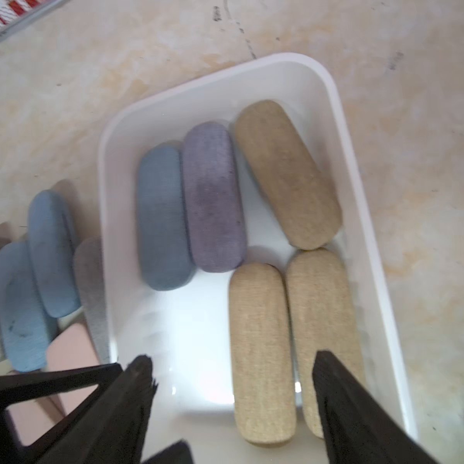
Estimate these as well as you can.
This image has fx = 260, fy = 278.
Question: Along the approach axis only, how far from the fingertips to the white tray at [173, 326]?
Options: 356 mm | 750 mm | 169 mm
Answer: 169 mm

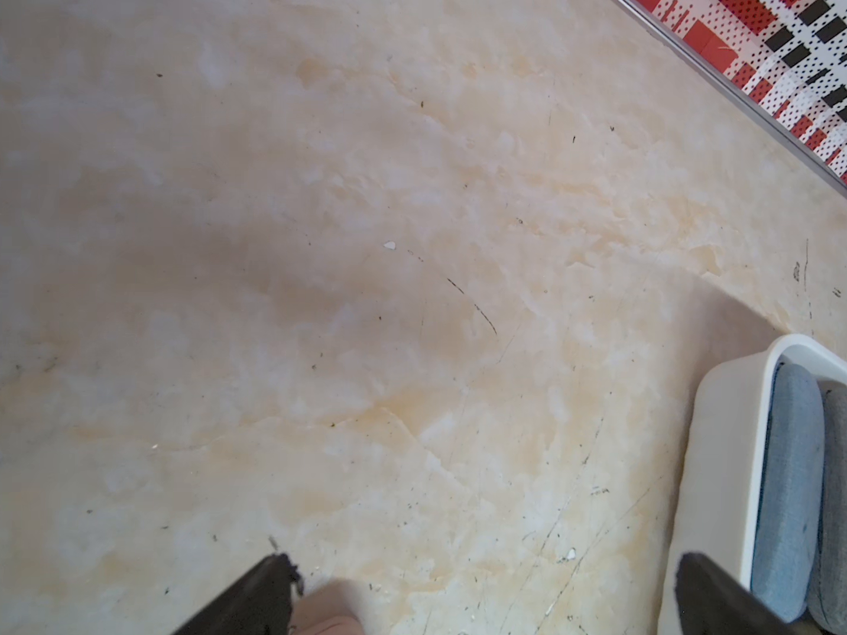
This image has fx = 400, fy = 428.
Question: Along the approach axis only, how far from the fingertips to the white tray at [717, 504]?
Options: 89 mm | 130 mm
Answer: 130 mm

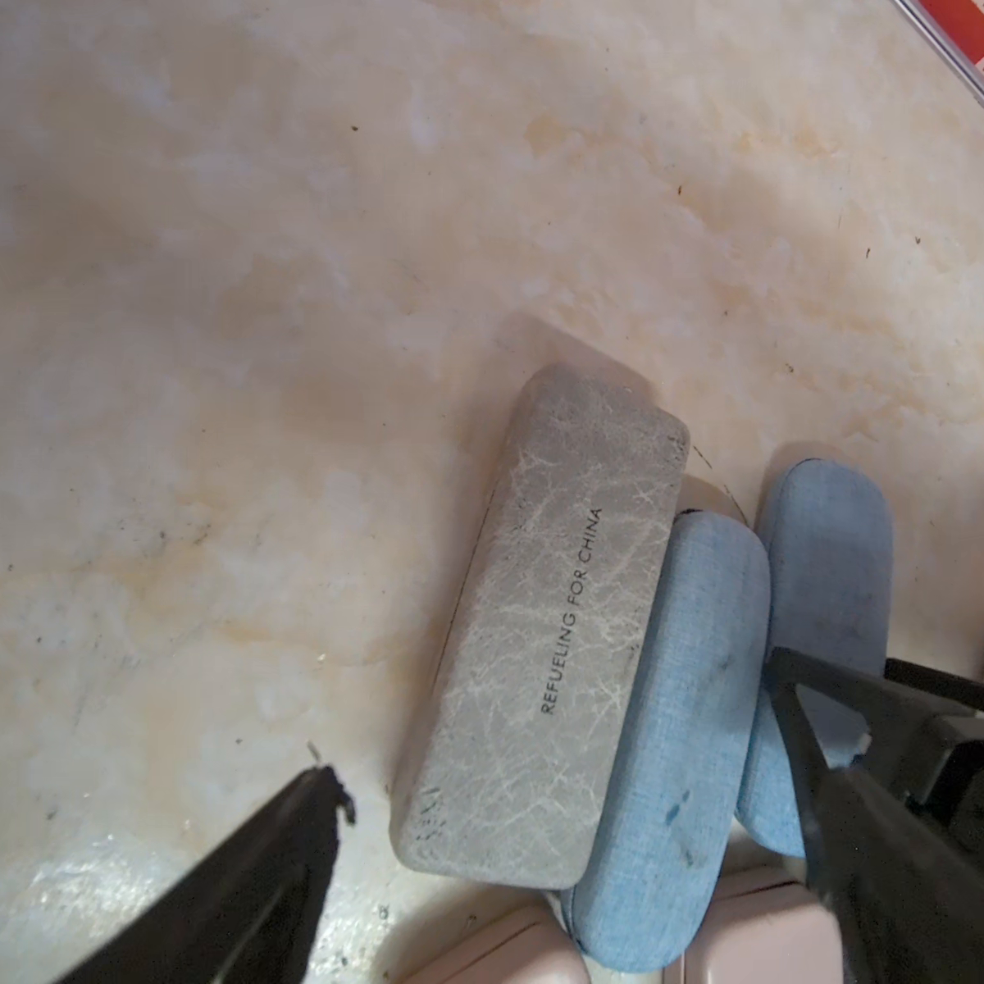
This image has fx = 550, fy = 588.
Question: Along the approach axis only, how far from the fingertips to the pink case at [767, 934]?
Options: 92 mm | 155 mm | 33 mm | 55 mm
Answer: 55 mm

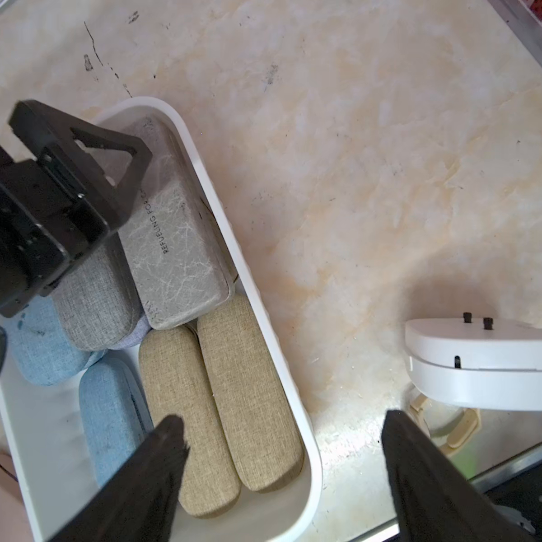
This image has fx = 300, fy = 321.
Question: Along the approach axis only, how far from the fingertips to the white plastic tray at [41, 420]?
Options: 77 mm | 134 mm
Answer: 134 mm

